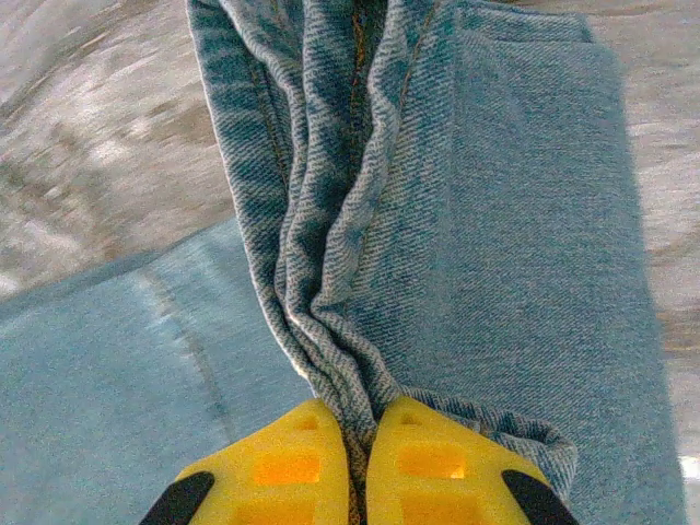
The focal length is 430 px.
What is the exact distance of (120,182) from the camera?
0.958ft

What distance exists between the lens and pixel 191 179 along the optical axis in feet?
0.89

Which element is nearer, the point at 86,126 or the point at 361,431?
the point at 361,431

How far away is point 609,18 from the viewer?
18.8cm

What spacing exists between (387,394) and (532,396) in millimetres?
100

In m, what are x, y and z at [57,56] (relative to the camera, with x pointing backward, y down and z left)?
(-0.301, -0.147, 0.210)

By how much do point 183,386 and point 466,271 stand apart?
0.712 feet

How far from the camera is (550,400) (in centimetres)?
16.8

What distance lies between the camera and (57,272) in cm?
32.2

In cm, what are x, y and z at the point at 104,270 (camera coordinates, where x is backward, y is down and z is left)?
(-30.5, 0.6, 17.8)

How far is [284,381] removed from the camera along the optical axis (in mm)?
262

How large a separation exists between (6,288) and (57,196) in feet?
0.32

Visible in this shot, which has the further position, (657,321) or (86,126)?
(86,126)

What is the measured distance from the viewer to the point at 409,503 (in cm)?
5.8

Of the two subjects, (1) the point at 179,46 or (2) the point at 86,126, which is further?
(2) the point at 86,126

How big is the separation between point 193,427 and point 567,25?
316 mm

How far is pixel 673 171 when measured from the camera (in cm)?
18.5

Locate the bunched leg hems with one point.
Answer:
(356, 328)
